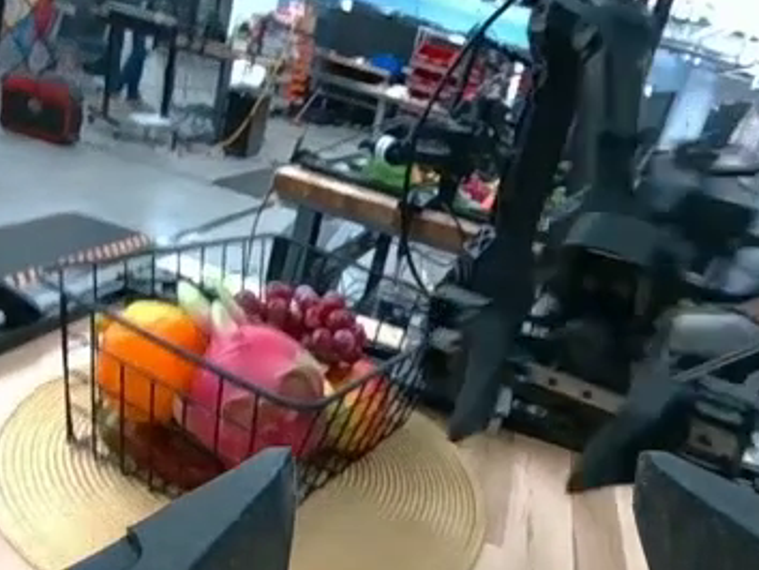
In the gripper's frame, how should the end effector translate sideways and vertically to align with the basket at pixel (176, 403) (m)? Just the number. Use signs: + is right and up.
(-0.161, -0.117)

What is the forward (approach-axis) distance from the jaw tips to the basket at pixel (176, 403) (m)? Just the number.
0.303

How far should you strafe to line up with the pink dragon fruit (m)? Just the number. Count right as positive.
-0.120

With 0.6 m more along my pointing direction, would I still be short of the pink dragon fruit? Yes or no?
no

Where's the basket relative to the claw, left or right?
left

